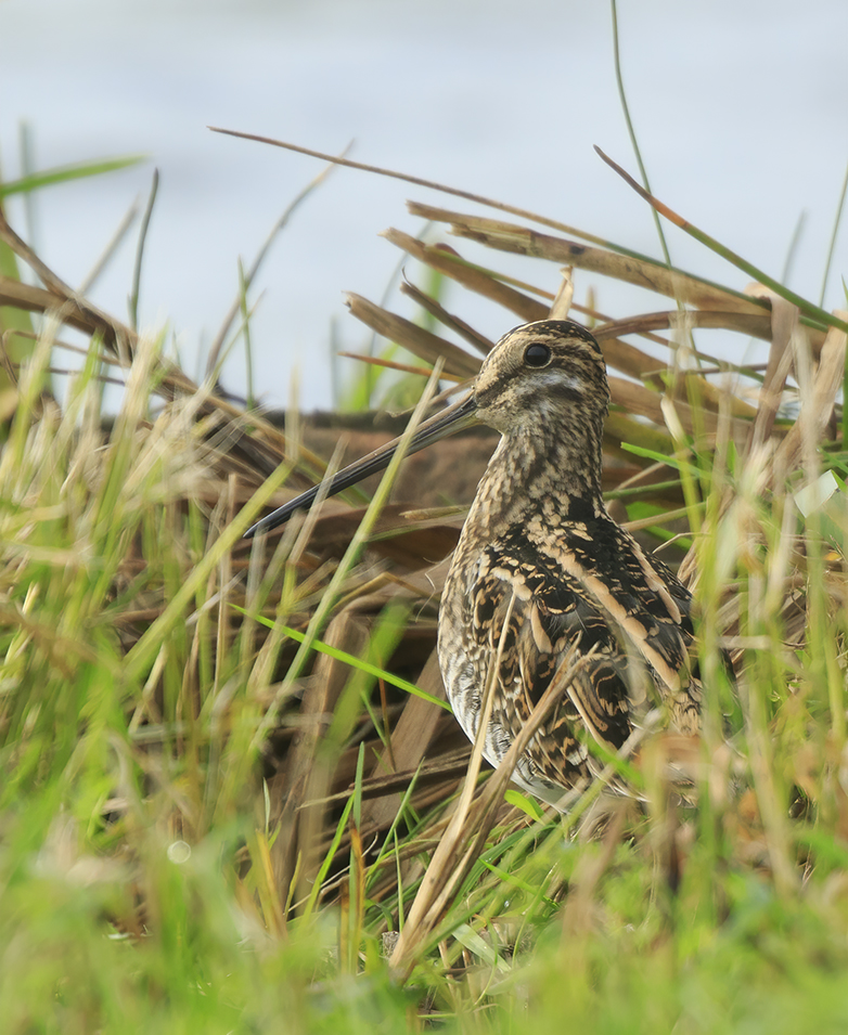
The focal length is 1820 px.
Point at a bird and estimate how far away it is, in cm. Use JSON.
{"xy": [550, 571], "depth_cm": 45.7}
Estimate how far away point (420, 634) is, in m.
0.530
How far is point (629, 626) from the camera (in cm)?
42.9
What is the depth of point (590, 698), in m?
0.426
